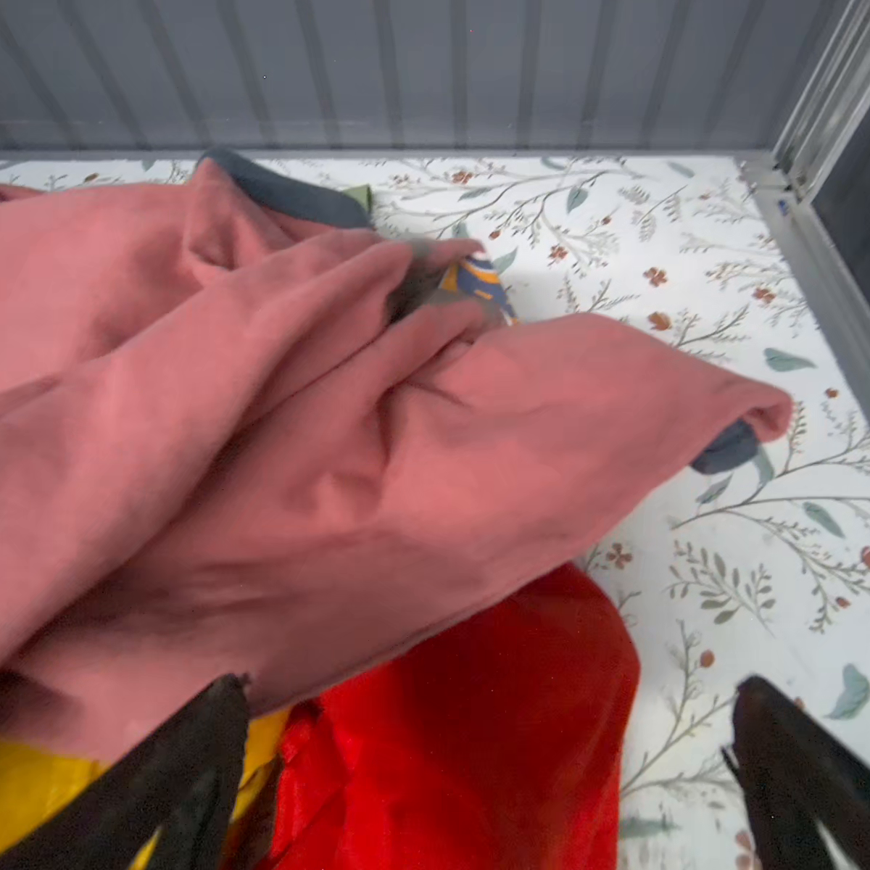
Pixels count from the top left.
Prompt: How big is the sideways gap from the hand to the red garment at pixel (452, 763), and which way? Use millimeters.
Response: 10 to the left

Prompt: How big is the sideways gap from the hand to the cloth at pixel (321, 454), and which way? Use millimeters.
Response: 47 to the left

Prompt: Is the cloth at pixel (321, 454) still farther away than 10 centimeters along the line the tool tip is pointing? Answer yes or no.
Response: No

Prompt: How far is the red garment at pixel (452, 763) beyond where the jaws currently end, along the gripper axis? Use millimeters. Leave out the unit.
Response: 20

